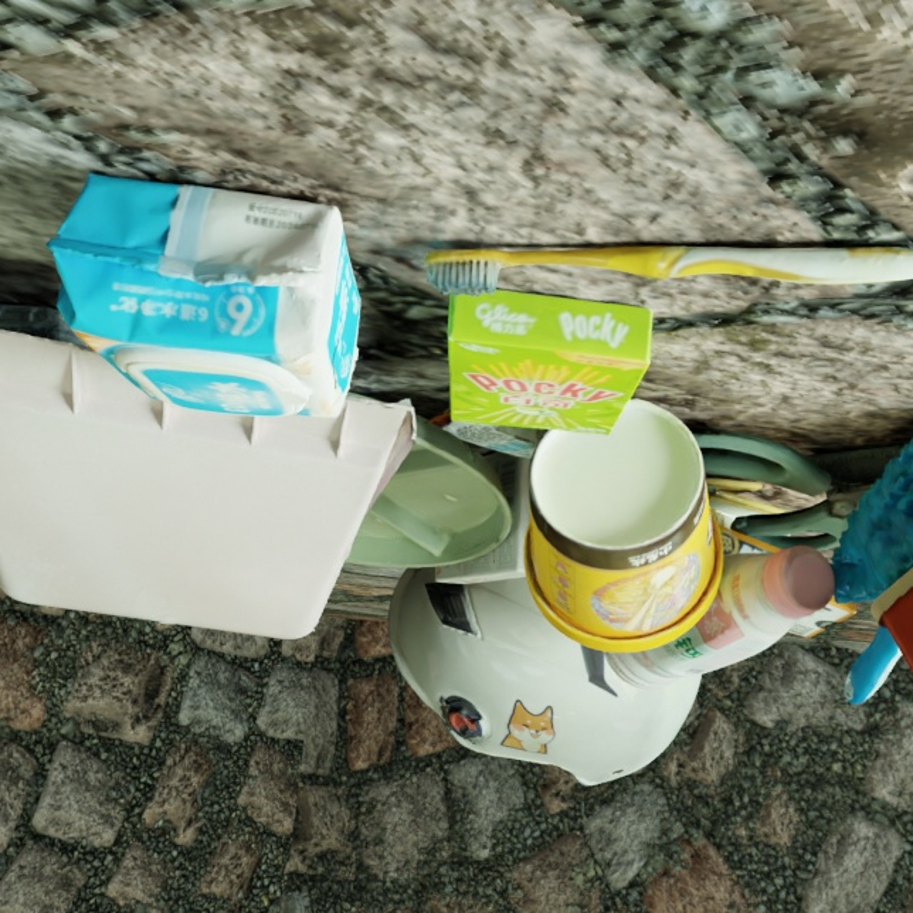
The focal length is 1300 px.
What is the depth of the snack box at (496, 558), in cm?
91.2
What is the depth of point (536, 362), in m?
0.595
